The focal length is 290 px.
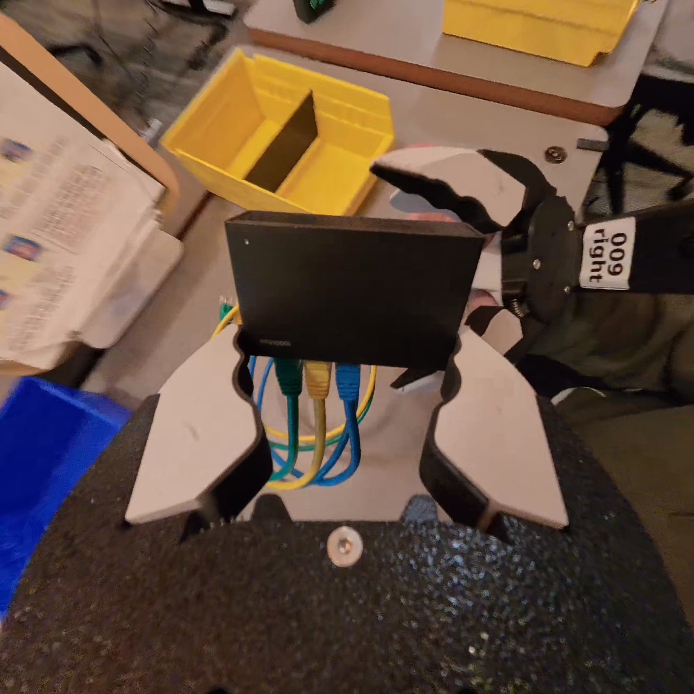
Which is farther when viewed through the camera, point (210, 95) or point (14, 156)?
point (210, 95)

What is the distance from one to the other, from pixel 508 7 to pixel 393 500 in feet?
2.55

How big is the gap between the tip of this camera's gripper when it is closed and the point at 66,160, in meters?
0.43

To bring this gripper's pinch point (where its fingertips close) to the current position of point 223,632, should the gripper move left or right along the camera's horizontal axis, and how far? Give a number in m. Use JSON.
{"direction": "left", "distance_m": 0.017}

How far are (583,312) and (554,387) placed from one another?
201 mm

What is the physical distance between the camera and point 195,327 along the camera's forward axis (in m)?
0.47

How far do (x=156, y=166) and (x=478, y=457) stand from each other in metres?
0.53

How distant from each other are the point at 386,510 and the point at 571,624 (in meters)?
0.37

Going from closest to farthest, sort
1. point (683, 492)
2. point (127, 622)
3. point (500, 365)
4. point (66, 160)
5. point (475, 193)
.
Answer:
point (127, 622)
point (500, 365)
point (475, 193)
point (683, 492)
point (66, 160)

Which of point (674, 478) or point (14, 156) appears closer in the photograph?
point (674, 478)

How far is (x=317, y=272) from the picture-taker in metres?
0.10

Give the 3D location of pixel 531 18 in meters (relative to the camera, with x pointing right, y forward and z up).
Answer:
(0.295, 0.467, 0.527)

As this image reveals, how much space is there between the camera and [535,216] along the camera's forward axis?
16.5 centimetres

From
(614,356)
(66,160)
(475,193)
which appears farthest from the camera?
(66,160)

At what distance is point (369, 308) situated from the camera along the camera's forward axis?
0.343 feet

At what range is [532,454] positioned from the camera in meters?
0.07

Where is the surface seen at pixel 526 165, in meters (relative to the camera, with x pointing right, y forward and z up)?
(0.098, 0.159, 0.099)

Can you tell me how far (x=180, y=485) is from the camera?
2.44 inches

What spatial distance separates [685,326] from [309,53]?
0.79 metres

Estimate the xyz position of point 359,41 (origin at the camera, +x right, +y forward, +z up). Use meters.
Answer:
(0.024, 0.567, 0.595)

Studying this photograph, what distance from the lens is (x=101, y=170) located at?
0.36m

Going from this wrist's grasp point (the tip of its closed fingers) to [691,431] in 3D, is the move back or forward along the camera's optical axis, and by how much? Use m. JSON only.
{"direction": "forward", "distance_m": 0.110}

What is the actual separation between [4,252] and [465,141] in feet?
2.15

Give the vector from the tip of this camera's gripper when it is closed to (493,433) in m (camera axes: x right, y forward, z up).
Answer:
(0.037, -0.069, -0.032)

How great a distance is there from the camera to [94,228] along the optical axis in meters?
0.37

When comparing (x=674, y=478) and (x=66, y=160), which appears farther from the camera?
(x=66, y=160)

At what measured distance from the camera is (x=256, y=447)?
0.230 feet
